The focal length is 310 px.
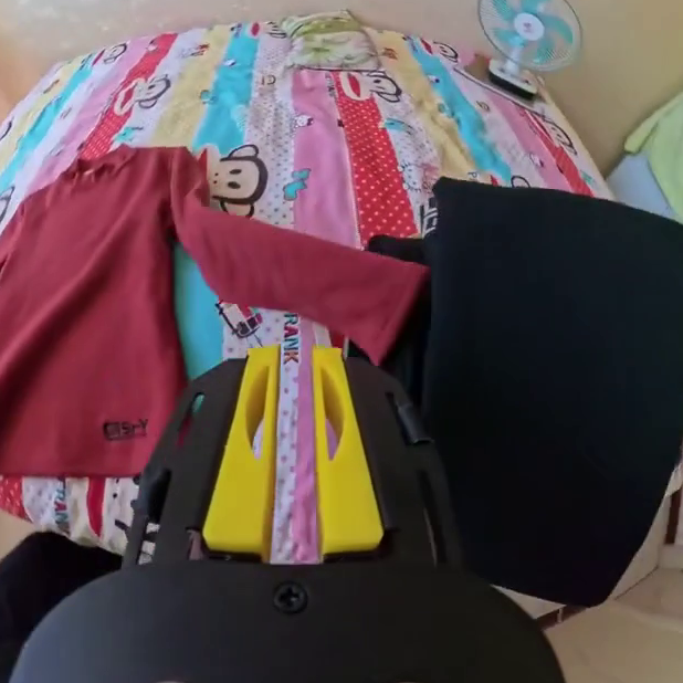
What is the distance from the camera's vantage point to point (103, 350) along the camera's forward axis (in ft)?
1.23

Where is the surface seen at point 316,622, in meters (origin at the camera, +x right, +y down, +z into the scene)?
(-0.002, 0.047, 0.039)

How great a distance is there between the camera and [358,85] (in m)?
0.69

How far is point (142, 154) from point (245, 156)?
23.3 centimetres

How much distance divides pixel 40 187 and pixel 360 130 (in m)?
0.78

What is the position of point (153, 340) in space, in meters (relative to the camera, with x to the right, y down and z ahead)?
(-0.269, -0.004, 0.388)

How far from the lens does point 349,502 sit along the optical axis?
2.60 inches

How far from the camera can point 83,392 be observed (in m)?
0.35

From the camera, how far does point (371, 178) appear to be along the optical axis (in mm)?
563

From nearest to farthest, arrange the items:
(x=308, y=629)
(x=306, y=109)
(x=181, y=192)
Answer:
(x=308, y=629)
(x=181, y=192)
(x=306, y=109)

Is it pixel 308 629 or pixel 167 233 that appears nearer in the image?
pixel 308 629

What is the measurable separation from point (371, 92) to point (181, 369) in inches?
32.78

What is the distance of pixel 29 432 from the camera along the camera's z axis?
30.3cm

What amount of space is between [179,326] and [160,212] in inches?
8.68

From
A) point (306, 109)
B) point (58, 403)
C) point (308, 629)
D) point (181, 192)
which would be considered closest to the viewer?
point (308, 629)

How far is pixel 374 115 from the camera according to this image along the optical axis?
25.49 inches

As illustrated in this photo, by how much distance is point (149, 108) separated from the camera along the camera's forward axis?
578 mm

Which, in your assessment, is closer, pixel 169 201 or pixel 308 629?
pixel 308 629

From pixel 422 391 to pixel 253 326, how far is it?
0.924 feet

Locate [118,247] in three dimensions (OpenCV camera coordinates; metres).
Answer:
(-0.376, -0.171, 0.427)

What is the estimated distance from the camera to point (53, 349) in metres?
0.35

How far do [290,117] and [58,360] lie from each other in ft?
2.29
